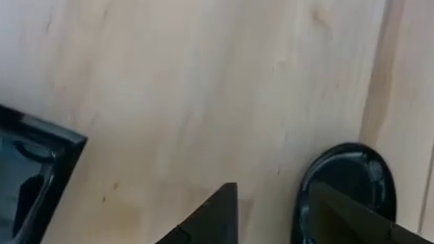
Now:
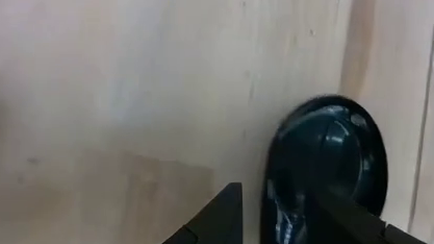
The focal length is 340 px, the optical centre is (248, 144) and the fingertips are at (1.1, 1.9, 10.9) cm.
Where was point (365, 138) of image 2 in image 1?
[379, 178]
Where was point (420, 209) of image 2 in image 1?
[426, 234]
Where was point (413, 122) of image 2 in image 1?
[421, 165]
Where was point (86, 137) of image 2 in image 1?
[156, 168]
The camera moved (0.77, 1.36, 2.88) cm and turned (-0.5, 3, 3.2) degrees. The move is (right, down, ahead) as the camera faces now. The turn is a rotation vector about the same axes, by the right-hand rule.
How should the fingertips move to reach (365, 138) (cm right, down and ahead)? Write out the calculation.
Same point in image 1: (379, 178)
Lens distortion: small
Without the rotation = (379, 178) rotated by (0.5, -3, -3.2) degrees = (360, 168)
Parallax in y = 168 - 138 = 30 px
Pixels from centre = 168 - 144 = 24 px
Depth = (focal length * move down - pixels from centre * move ahead) / parallax = (340 * 1.36 - 24 * 2.88) / 30 = (462.4 - 69.12) / 30 = 393.28 / 30 = 13.1 cm
Right of the camera = (x - centre x) * depth / focal length = (365 - 248) * 13.1 / 340 = 4.5 cm
Down from the camera = (y - centre y) * depth / focal length = (138 - 144) * 13.1 / 340 = -0.2 cm
Offset = (right, down, depth) - fingertips = (4.5, -0.2, 13.1) - (1.1, 1.9, 10.9) = (3.4, -2.1, 2.2) cm
Between the fingers? no
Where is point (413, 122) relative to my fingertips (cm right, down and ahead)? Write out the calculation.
Same point in image 1: (421, 165)
Lens distortion: small
Without the rotation = (421, 165) rotated by (0.5, -3, -3.2) degrees = (400, 153)
Parallax in y = 153 - 122 = 31 px
Pixels from centre = 153 - 144 = 9 px
Depth = (focal length * move down - pixels from centre * move ahead) / parallax = (340 * 1.36 - 9 * 2.88) / 31 = (462.4 - 25.92) / 31 = 436.48 / 31 = 14.1 cm
Right of the camera = (x - centre x) * depth / focal length = (413 - 248) * 14.1 / 340 = 6.8 cm
Down from the camera = (y - centre y) * depth / focal length = (122 - 144) * 14.1 / 340 = -0.9 cm
Offset = (right, down, depth) - fingertips = (6.8, -0.9, 14.1) - (1.1, 1.9, 10.9) = (5.7, -2.8, 3.2) cm
Between the fingers? no
